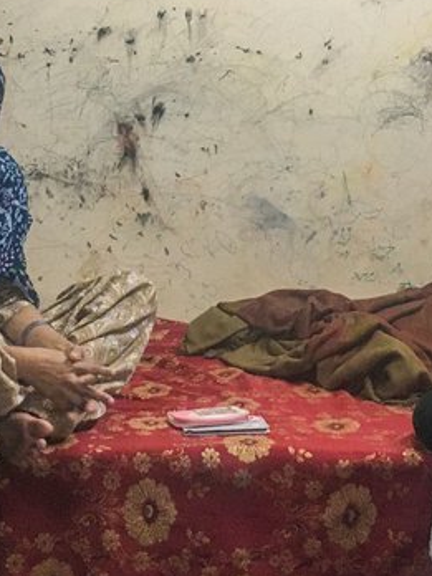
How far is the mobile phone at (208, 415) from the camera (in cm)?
177.1
